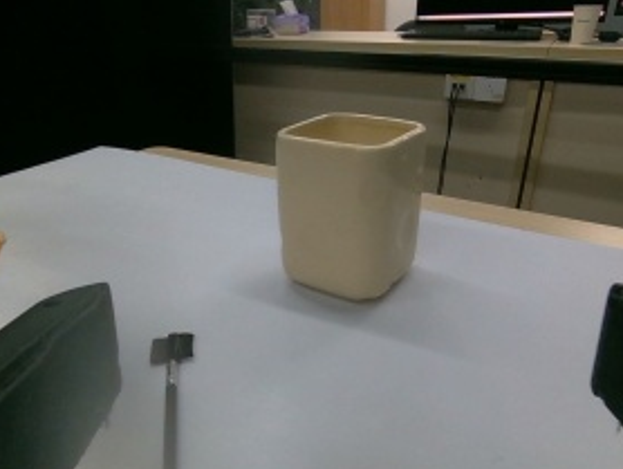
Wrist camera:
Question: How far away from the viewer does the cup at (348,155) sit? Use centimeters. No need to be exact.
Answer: The depth is 29 cm.

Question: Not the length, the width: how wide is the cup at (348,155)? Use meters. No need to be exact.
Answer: Roughly 0.09 m.

